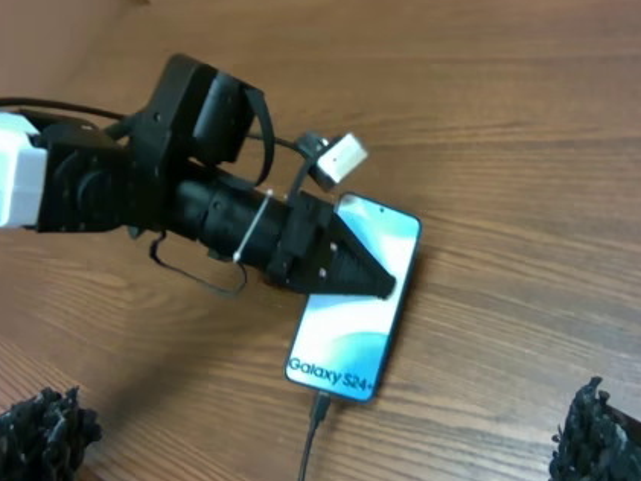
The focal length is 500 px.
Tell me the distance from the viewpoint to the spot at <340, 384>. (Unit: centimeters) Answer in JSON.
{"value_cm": 38.7}
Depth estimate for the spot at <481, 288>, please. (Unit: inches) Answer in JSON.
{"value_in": 16.5}
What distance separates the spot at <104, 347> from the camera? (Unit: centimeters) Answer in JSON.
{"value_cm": 55.4}
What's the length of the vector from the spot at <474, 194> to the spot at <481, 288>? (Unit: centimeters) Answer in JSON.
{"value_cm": 10.0}
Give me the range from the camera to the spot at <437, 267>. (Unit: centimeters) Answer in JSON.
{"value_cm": 44.6}
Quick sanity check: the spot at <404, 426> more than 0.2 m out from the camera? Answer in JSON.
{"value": true}
